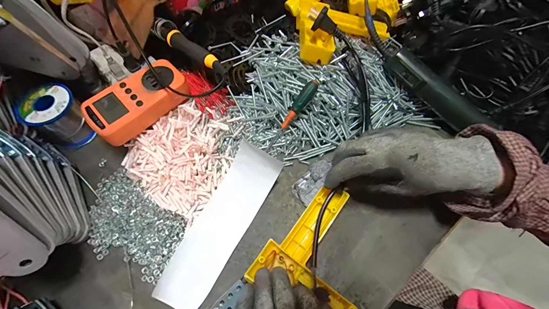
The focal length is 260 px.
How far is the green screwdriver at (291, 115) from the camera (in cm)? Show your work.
Opposite edges: (318, 80), (266, 151)
Actual size across the line of sight ≈ 12.3 cm
Apparent size = √((318 − 266)² + (151 − 80)²) = 88 px
Distance = focal length × actual size ÷ apparent size = 260 × 12.3 ÷ 88 = 36.3 cm
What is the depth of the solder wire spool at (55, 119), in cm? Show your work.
Opposite edges: (38, 86), (73, 147)
Actual size across the line of sight ≈ 9.9 cm
Apparent size = √((73 − 38)² + (147 − 86)²) = 70 px
Distance = focal length × actual size ÷ apparent size = 260 × 9.9 ÷ 70 = 36.8 cm
